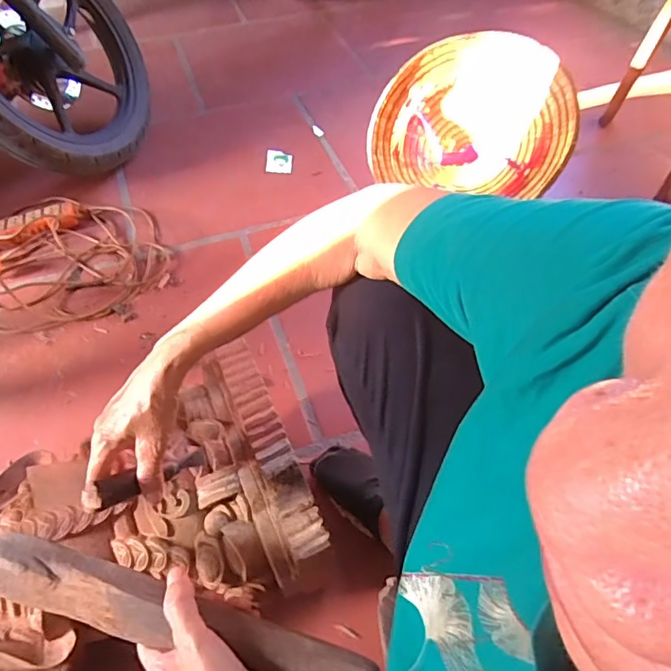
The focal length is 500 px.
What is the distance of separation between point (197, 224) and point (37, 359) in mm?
423

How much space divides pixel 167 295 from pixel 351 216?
2.027 ft

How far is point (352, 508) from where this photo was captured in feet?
2.35

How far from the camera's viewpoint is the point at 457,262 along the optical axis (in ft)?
1.01

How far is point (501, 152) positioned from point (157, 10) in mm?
1327

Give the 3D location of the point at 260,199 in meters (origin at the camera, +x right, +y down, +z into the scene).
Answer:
(-0.173, -0.307, 1.106)

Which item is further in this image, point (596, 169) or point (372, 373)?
point (596, 169)

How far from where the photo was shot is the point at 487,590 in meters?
0.29

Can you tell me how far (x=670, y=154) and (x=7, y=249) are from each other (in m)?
1.53

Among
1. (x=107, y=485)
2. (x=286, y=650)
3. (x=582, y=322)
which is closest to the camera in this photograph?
(x=582, y=322)

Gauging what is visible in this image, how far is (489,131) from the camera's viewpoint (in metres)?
1.19

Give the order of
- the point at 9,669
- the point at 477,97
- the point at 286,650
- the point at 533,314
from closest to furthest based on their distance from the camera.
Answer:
the point at 533,314 → the point at 286,650 → the point at 9,669 → the point at 477,97

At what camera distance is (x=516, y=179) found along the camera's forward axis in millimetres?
1099

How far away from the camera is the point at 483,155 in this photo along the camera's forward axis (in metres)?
1.21

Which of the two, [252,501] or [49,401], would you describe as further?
[49,401]

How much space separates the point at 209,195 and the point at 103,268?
287 mm

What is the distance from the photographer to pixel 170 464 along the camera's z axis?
19.17 inches

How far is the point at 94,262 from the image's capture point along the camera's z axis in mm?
984

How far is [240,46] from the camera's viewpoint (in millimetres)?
1440

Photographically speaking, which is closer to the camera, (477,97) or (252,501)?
(252,501)

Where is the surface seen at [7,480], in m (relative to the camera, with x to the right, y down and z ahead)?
(-0.404, 0.177, 0.584)

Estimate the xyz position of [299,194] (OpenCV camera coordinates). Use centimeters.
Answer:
(-8.7, -32.4, 113.1)

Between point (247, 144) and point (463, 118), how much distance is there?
526 mm
